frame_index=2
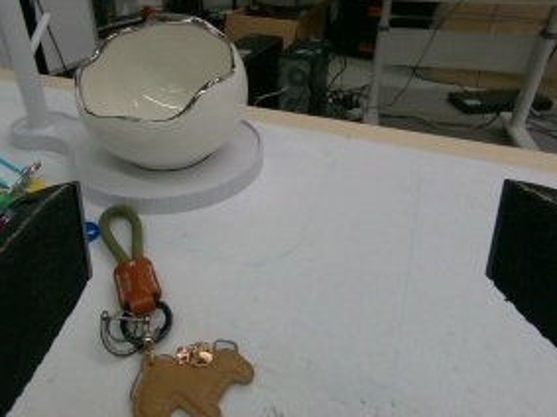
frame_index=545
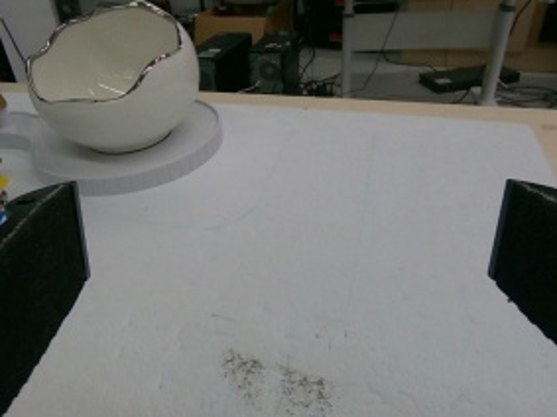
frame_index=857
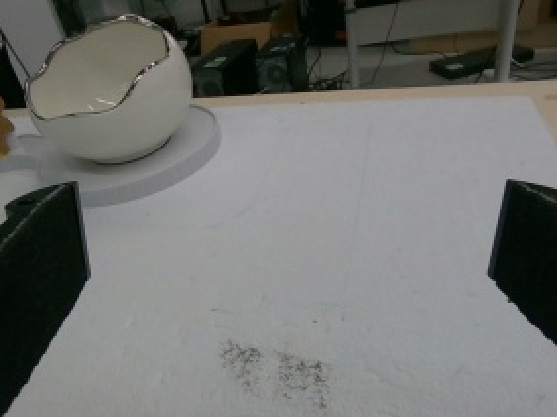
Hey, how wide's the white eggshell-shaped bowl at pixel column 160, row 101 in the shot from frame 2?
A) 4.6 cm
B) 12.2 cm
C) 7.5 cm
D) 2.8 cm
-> B
